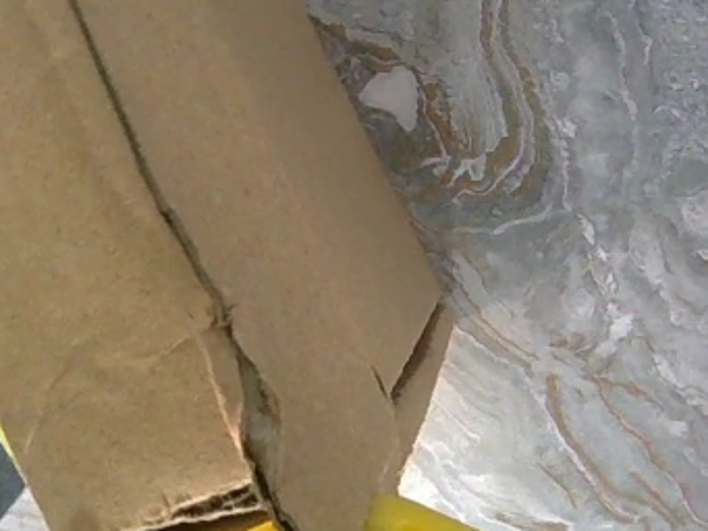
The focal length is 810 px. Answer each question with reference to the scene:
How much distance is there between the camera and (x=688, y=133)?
0.253 meters

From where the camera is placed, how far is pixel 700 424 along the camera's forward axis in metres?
0.257

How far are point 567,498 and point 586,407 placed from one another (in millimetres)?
31

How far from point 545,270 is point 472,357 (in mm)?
37

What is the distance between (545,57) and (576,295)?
0.078 metres

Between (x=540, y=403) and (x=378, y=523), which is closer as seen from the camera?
(x=378, y=523)

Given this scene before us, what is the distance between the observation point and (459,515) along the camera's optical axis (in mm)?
274

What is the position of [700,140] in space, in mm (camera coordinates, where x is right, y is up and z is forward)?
(108, 39, 252)

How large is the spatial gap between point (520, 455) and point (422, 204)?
0.290ft

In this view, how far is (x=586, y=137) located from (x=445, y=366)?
0.087m

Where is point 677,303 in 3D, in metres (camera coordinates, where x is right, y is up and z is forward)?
(0.102, -0.012, 0.256)

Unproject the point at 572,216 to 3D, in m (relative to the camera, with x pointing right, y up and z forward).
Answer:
(0.070, 0.016, 0.261)

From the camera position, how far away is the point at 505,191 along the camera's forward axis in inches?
10.42

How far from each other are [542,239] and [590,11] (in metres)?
0.074

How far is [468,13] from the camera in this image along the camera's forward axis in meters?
0.263

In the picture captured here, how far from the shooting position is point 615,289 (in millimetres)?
260

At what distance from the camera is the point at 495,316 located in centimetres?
26.8

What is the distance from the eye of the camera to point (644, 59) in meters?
0.254

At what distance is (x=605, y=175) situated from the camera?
0.258m

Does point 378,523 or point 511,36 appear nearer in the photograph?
point 378,523
